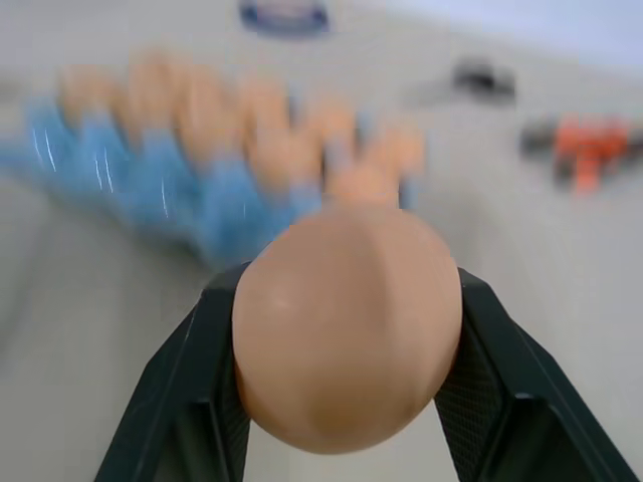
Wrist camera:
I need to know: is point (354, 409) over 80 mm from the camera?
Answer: Nope.
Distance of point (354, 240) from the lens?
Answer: 68 mm.
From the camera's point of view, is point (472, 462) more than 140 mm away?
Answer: Nope.
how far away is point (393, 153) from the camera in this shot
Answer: 240 mm.
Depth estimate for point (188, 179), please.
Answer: 200 mm.
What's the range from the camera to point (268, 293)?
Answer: 66 mm.
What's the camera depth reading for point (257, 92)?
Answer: 239 mm.
